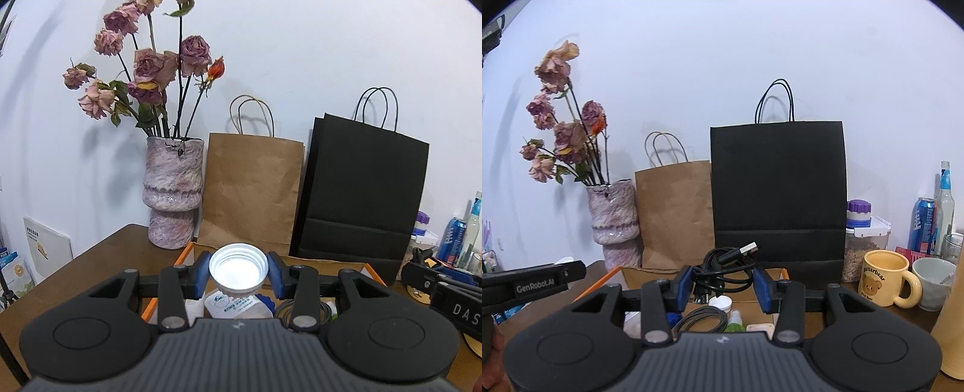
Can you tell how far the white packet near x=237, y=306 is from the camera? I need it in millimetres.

The camera is 266 mm from the white packet near x=237, y=306.

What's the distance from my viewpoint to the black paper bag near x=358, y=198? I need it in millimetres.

390 mm from the camera.

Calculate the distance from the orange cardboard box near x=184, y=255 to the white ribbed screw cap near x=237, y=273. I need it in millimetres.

About 225 mm apart.

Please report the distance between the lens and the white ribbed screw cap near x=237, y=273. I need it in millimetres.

Roughly 127 mm.

